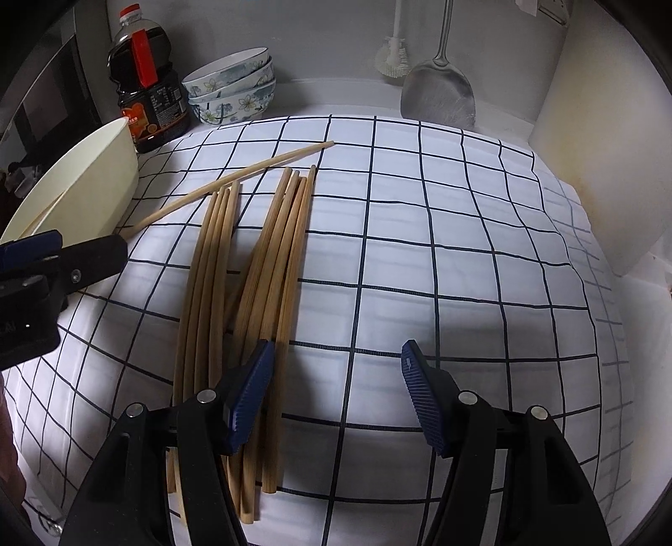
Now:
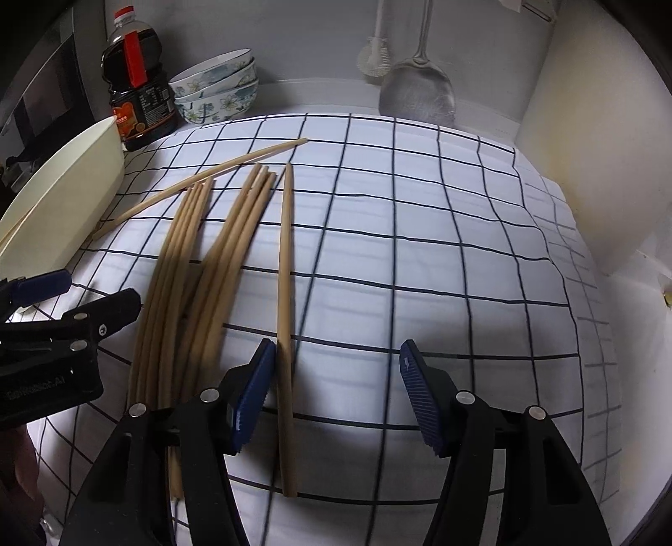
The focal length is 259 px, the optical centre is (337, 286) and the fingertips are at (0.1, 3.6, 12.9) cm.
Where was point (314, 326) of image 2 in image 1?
[367, 338]
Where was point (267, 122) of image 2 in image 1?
[290, 123]
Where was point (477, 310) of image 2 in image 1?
[510, 316]
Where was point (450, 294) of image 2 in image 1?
[486, 301]
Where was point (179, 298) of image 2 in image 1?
[221, 311]
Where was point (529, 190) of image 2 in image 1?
[548, 195]
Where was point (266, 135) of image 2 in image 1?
[291, 137]
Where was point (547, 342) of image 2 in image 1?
[569, 344]
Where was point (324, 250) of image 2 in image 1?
[366, 260]
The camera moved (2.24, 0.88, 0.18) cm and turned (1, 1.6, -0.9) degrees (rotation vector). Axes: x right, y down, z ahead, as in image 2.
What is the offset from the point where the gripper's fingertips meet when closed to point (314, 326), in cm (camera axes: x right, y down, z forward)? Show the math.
In image 1: (367, 338)
Lens distortion: small
Without the rotation = (367, 338) rotated by (-1, -1.6, 0.9) degrees = (359, 343)
Shift in x = 359 − 314 = 45 px
Pixels from centre = 359 − 337 = 22 px
Depth = (focal length × move right − pixels from centre × move ahead) / shift = (259 × 2.24 − 22 × 0.18) / 45 = (580.16 − 3.96) / 45 = 576.2 / 45 = 12.8 cm
Right of the camera = (x − centre x) × depth / focal length = (314 − 337) × 12.8 / 259 = -1.1 cm
Down from the camera = (y − centre y) × depth / focal length = (326 − 286) × 12.8 / 259 = 2.0 cm
From the fingertips = (right, down, depth) − fingertips = (-1.1, 2.0, 12.8) − (0.1, 3.6, 12.9) = (-1.2, -1.6, -0.1) cm
Is that point where the fingertips would close? maybe
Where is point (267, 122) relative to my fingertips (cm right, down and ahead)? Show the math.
In image 1: (290, 123)
Lens distortion: too large to triangulate
Estimated depth ≈ 23.4 cm
Right of the camera ≈ -7.7 cm
Down from the camera ≈ -18.0 cm
From the fingertips = (right, down, depth) − fingertips = (-7.7, -18.0, 23.4) − (0.1, 3.6, 12.9) = (-7.8, -21.6, 10.5) cm
Is that point where the fingertips would close? no
